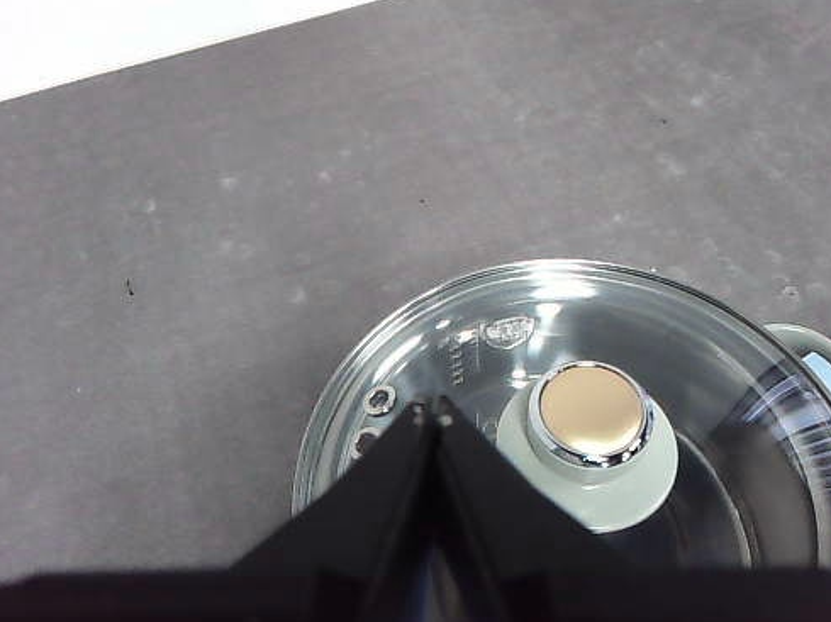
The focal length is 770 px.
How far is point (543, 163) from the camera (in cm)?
64.1
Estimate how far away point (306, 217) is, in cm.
62.1
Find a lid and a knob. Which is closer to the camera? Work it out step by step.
Lid: at (725, 419), depth: about 39.3 cm
Knob: at (592, 422), depth: about 29.4 cm
Comparison: 29.4 < 39.3
Closer: knob
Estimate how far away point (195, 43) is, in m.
0.769
